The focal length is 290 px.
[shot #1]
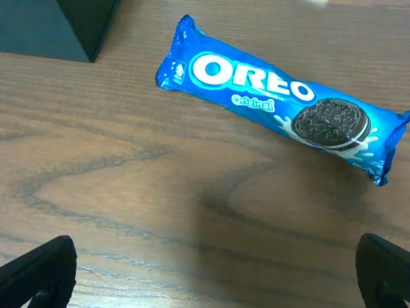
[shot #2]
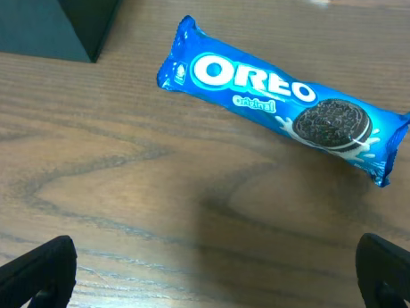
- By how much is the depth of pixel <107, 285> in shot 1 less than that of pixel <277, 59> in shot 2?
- 6.7 centimetres.
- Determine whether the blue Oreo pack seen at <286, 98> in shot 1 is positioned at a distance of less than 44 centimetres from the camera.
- Yes.
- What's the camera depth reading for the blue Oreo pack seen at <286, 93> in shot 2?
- About 19.0 centimetres.
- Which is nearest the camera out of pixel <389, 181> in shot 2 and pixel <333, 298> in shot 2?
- Pixel <333, 298> in shot 2.
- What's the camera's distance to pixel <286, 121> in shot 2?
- About 19.7 centimetres.
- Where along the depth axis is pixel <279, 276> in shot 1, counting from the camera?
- About 18.7 centimetres.
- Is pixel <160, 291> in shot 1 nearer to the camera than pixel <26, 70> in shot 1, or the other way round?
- Pixel <160, 291> in shot 1.
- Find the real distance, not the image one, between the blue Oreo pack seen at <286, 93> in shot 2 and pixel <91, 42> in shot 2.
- About 17.0 centimetres.
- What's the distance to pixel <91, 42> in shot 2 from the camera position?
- About 24.6 centimetres.
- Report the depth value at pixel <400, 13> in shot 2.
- About 27.3 centimetres.
